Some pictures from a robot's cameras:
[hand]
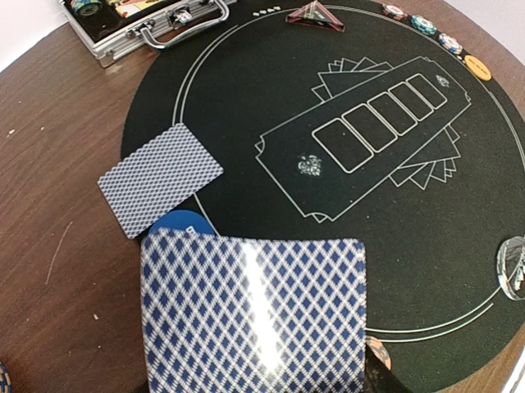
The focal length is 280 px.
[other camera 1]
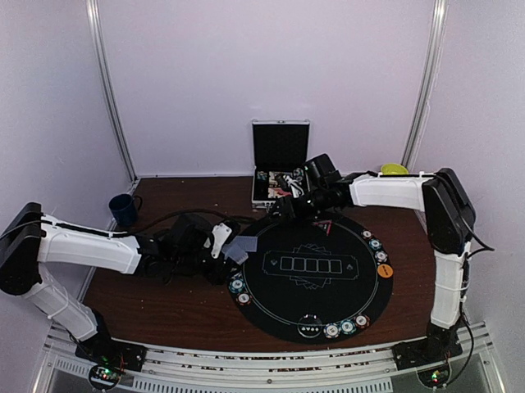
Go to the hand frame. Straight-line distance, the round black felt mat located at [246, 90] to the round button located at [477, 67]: 33.9 cm.
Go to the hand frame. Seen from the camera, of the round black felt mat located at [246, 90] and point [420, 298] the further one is the round black felt mat located at [246, 90].
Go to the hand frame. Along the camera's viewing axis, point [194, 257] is 6.4 cm out.
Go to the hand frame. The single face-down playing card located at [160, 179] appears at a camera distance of 19.5 cm.
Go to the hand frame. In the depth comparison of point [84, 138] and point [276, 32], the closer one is point [84, 138].
